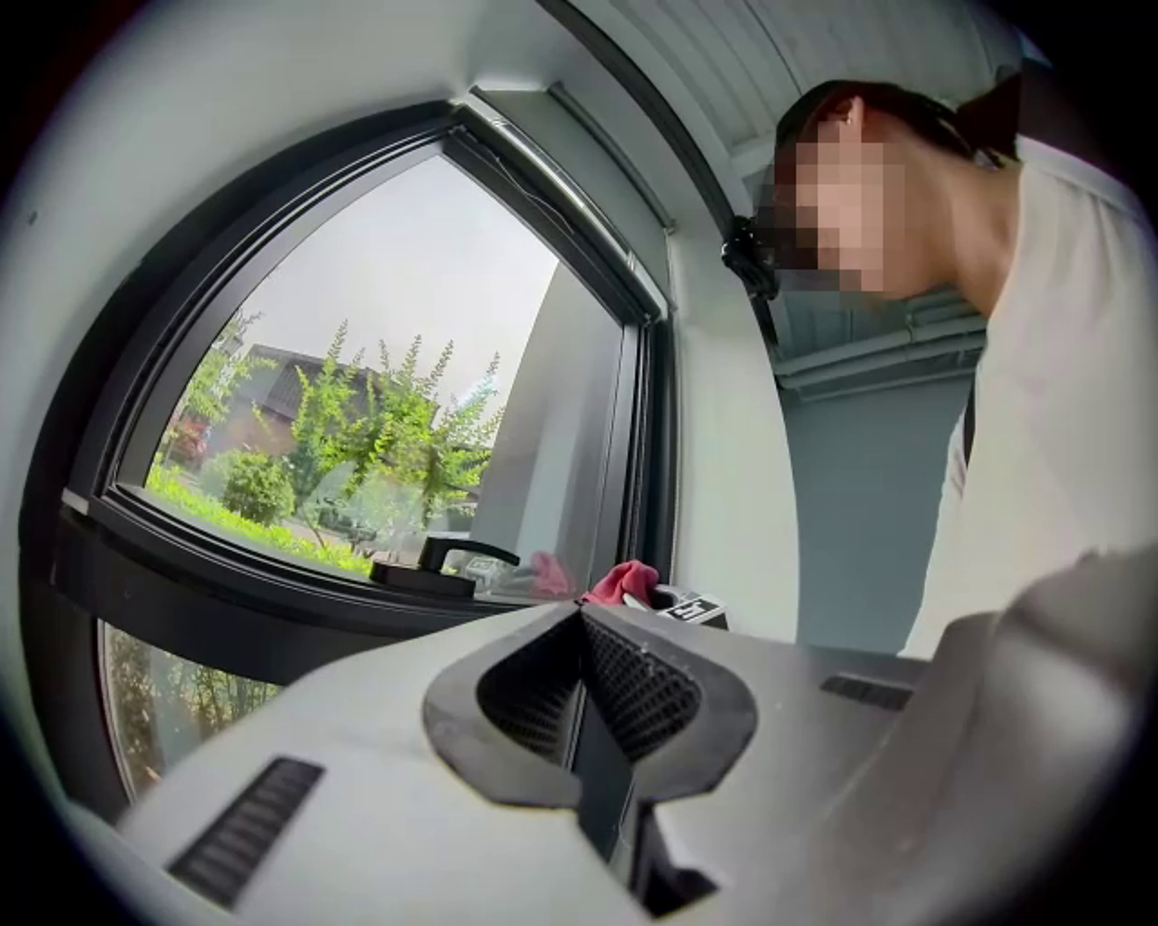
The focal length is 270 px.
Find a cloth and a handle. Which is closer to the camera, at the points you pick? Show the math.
Cloth: at (626, 581), depth ≈ 43.2 cm
Handle: at (465, 545), depth ≈ 30.3 cm
Compare the depths: 30.3 < 43.2
Closer to the camera: handle
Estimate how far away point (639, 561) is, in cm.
48.1
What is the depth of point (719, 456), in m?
0.507
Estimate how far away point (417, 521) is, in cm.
32.1
